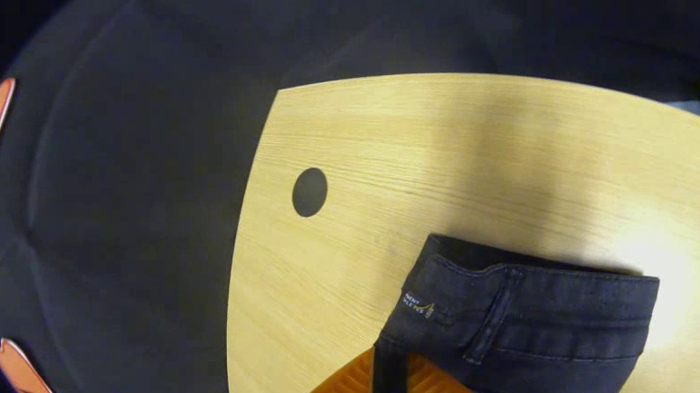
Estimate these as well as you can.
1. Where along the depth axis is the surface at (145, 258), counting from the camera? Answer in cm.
Depth: 25.3 centimetres.
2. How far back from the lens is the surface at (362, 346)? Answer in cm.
22.5 centimetres from the camera.
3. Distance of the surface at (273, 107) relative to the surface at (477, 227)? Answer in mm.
approx 322 millimetres
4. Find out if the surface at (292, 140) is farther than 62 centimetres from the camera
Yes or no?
No.
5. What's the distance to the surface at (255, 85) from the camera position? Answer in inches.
12.2 inches, roughly.
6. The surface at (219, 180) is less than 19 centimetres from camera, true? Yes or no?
No.
